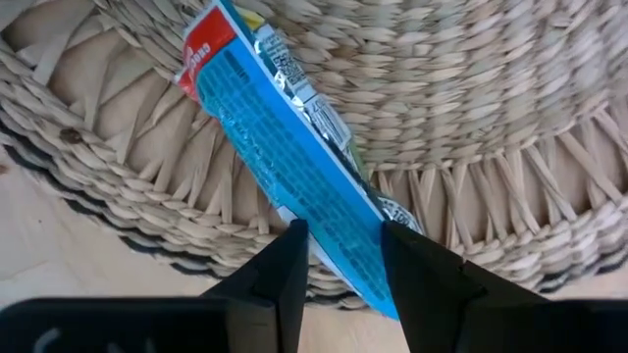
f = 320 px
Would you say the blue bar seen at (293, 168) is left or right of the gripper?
left
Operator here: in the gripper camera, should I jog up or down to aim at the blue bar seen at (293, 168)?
up
